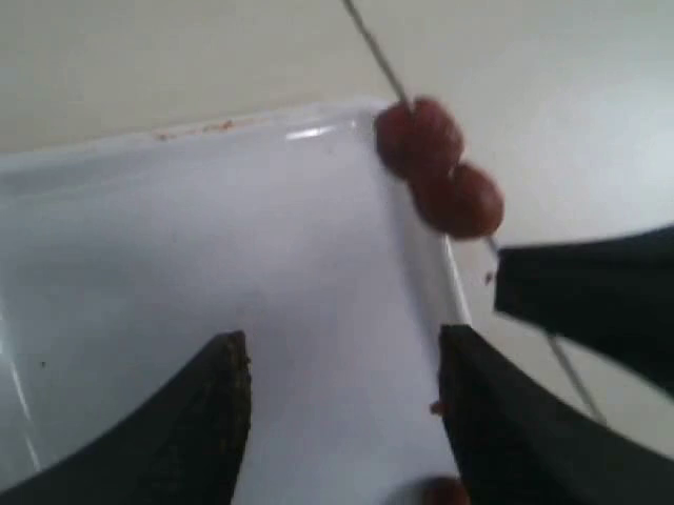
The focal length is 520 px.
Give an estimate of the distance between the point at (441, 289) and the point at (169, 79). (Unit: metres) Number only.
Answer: 0.153
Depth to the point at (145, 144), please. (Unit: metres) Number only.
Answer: 0.201
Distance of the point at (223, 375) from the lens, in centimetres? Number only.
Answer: 9.8
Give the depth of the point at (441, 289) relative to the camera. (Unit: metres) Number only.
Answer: 0.247
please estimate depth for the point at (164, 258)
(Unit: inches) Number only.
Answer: 8.1
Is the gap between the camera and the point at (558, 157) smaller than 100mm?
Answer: no
